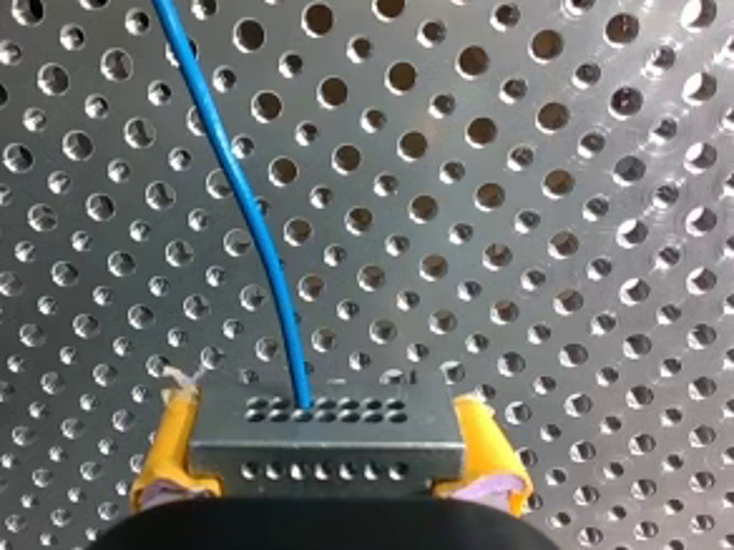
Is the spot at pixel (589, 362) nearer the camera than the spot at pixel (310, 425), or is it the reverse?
The spot at pixel (310, 425).

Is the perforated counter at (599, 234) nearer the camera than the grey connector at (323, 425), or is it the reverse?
The grey connector.

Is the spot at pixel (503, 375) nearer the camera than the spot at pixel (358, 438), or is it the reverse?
The spot at pixel (358, 438).

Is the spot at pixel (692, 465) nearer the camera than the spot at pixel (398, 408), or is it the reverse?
The spot at pixel (398, 408).

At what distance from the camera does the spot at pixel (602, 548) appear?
About 11.4 in.

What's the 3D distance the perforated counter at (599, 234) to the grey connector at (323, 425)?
About 5.7 in.

